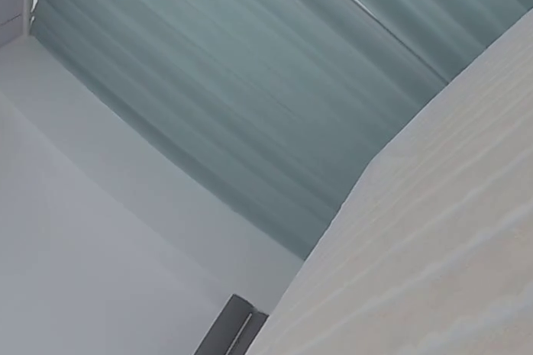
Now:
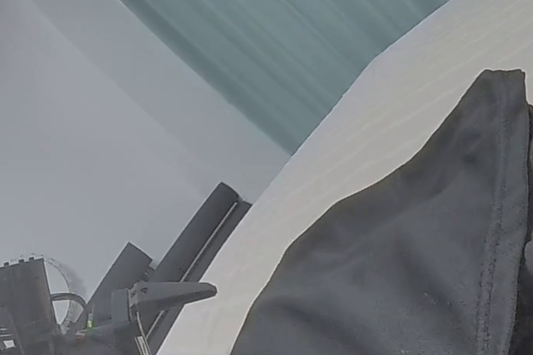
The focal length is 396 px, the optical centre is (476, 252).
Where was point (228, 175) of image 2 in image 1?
[240, 287]
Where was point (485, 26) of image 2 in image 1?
[482, 136]
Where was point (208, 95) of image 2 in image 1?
[213, 205]
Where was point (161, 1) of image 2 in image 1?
[158, 113]
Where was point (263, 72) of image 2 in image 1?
[265, 179]
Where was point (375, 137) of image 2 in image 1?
[354, 311]
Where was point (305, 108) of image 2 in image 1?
[312, 212]
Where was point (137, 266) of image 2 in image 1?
out of view
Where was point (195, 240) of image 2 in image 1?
out of view
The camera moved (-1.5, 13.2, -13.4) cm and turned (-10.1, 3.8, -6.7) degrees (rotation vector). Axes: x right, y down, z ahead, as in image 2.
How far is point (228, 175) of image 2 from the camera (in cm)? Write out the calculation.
In image 1: (240, 287)
Lens distortion: too large to triangulate
Depth by eye ≈ 218.2 cm
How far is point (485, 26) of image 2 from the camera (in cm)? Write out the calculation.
In image 1: (482, 136)
Lens distortion: too large to triangulate
Depth by eye ≈ 55.4 cm
